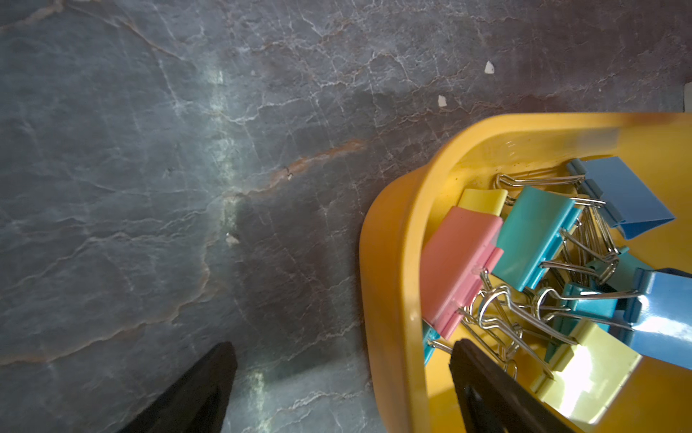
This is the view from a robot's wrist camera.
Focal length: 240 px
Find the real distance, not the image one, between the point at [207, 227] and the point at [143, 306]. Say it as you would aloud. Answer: four centimetres
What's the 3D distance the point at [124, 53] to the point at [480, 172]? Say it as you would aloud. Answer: twenty centimetres
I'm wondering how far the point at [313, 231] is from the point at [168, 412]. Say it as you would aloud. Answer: eight centimetres
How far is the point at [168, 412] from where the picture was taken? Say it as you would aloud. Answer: six centimetres
